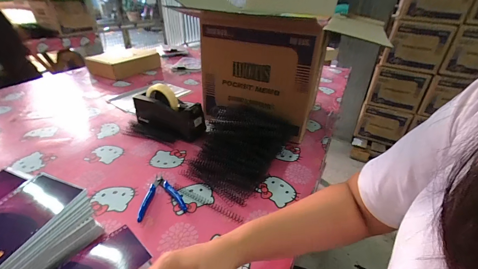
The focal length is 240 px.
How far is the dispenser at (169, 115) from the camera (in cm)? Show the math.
Endpoints: (132, 98), (206, 125)
Physical size ≈ 21.5 cm
Size in the image = sqrt((206 - 132)^2 + (125 - 98)^2) = 79 px
Distance = focal length * physical size / size in the image = 240 * 21.5 / 79 = 65.3 cm
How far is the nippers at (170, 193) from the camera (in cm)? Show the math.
Endpoints: (138, 209), (187, 209)
Physical size ≈ 9.7 cm
Size in the image = 187 - 138 = 49 px
Distance = focal length * physical size / size in the image = 240 * 9.7 / 49 = 47.5 cm
